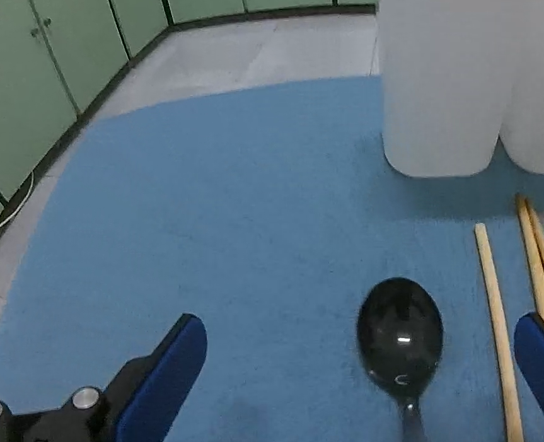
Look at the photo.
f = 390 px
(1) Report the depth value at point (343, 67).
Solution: 132.8 centimetres
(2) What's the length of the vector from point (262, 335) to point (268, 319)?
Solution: 0.8 centimetres
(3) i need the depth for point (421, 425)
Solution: 12.2 centimetres
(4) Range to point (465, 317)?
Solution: 14.6 centimetres
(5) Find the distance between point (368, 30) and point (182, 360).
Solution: 173.1 centimetres
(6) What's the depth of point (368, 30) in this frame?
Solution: 153.1 centimetres
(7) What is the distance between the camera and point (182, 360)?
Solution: 10.2 centimetres
